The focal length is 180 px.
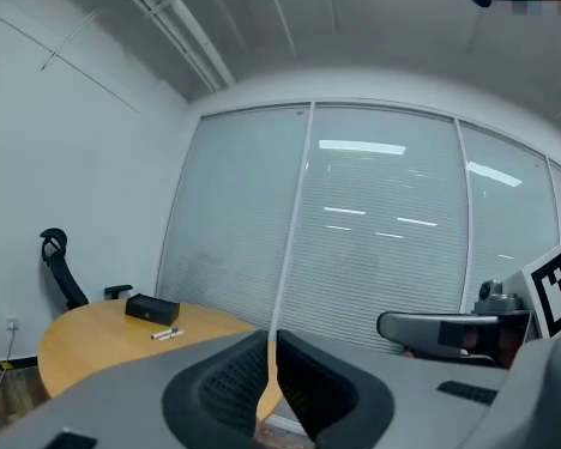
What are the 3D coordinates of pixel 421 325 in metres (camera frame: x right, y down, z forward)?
(0.115, 0.079, 0.112)

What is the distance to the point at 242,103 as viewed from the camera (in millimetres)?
1578

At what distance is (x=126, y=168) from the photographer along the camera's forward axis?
1.269 meters

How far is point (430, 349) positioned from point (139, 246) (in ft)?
6.464

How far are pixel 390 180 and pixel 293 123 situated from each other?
852 millimetres

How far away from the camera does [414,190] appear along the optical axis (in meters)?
1.030

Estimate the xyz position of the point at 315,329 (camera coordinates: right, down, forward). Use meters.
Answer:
(0.222, 0.646, 0.995)

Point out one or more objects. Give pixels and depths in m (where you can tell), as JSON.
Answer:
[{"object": "black box", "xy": [151, 309], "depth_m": 0.726}, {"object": "table", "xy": [101, 335]}]

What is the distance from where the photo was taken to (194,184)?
152.9 cm

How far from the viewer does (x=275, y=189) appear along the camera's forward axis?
1.291 metres

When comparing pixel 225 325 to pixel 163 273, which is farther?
pixel 163 273

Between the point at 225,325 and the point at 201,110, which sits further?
the point at 201,110

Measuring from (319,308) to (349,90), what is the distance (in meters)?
1.699

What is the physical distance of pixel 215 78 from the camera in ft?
5.248

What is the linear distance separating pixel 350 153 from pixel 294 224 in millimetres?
636

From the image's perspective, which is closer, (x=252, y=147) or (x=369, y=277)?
(x=369, y=277)

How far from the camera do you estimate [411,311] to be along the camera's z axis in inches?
34.37

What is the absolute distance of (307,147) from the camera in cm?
128.5
